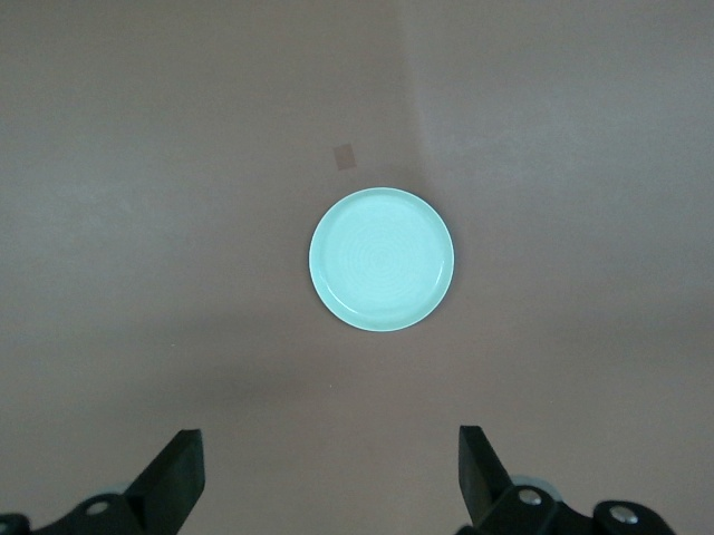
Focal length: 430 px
the point at [249, 204] camera depth	56.4 centimeters
lens-to-point at [291, 369] distance	58.8 centimeters
depth reading for the point at [389, 80]	54.0 centimeters
the point at [84, 294] distance from lens	58.4 centimeters
the point at [480, 187] distance from lens	55.3 centimeters
the point at [215, 103] range from camera	54.9 centimeters
